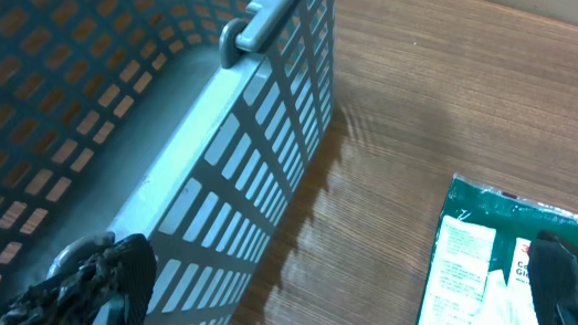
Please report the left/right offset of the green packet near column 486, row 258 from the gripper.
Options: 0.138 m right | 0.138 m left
0.138 m right
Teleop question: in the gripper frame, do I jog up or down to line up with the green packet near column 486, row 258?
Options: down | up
down
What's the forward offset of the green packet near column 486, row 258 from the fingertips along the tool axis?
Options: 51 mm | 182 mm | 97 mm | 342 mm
182 mm
